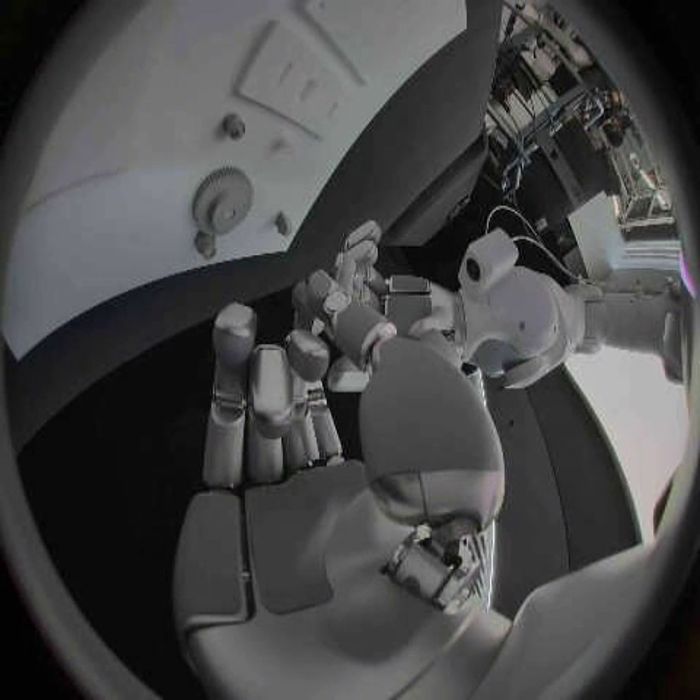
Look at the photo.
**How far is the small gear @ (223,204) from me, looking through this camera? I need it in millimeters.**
140 mm.

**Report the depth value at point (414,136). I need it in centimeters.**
26.4 cm.

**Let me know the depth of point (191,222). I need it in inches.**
5.6 in.

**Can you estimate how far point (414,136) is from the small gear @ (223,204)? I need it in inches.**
13.3 in.

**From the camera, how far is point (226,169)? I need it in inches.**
5.1 in.

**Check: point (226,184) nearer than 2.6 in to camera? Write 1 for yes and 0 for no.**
0

